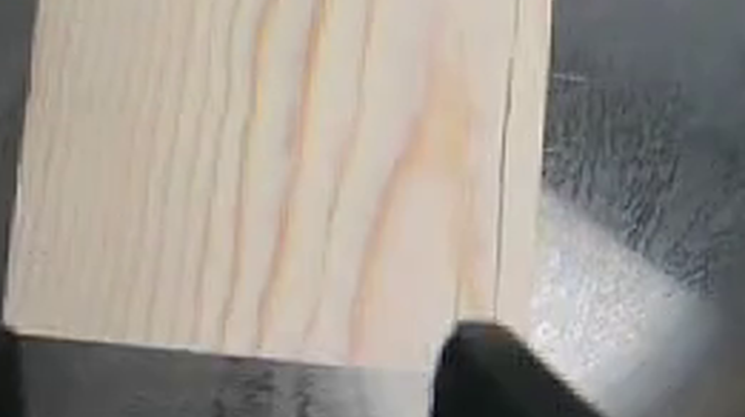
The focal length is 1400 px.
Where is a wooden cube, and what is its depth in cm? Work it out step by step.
Pixel: (289, 87)
Edge pixels: (32, 80), (541, 123)
Span in pixels = √((541 − 32)² + (123 − 80)²) = 511 px
Real span ≈ 7.7 cm
Distance = focal length × real span / span in pixels = 1400 × 7.7 / 511 = 21.1 cm
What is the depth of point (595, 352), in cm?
28.1
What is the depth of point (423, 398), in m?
0.280
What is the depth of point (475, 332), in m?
0.115
